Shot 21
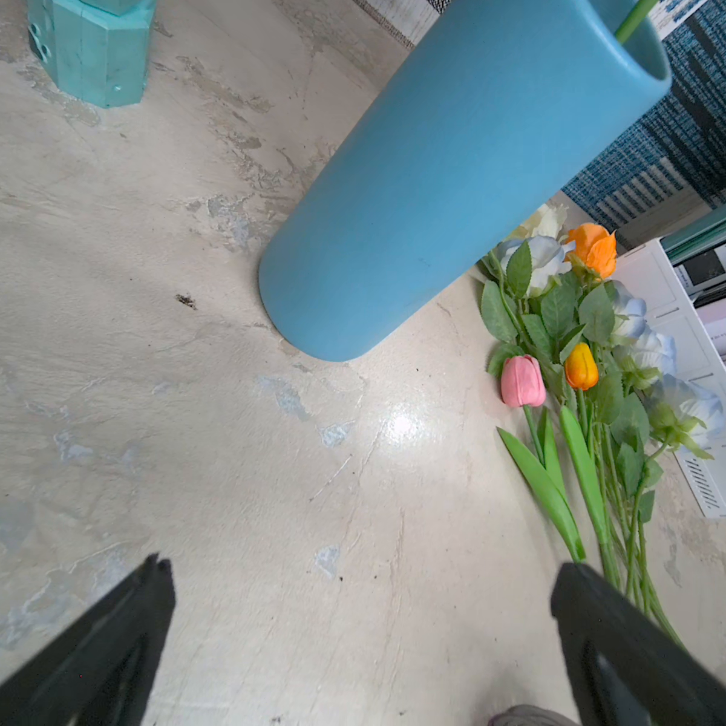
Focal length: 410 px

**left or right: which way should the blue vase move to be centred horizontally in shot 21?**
Left

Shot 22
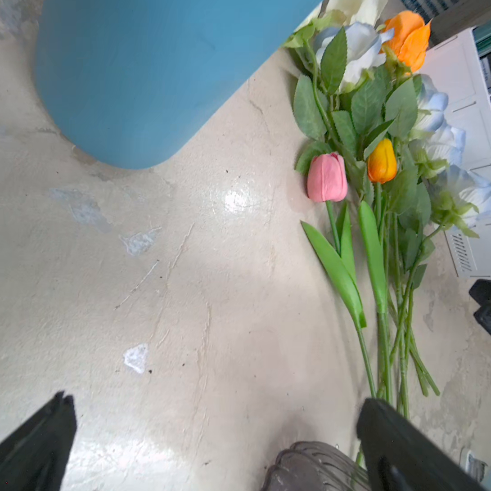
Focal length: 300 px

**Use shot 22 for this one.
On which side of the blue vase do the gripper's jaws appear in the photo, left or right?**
Right

